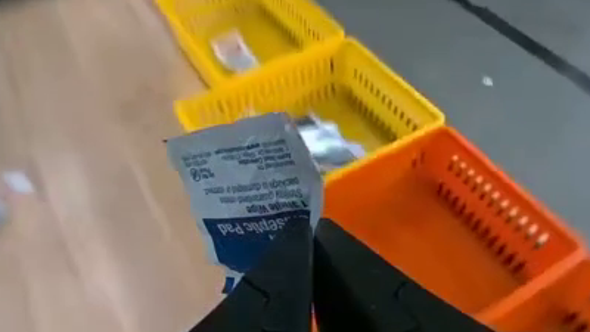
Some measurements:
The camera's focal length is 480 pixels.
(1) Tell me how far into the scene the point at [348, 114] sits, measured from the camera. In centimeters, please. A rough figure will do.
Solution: 40 cm
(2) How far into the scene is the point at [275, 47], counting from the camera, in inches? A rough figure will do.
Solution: 18 in
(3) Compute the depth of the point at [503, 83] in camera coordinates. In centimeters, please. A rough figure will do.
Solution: 171 cm
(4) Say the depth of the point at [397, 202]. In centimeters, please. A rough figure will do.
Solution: 34 cm
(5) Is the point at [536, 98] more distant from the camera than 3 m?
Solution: no
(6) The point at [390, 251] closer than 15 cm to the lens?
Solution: no
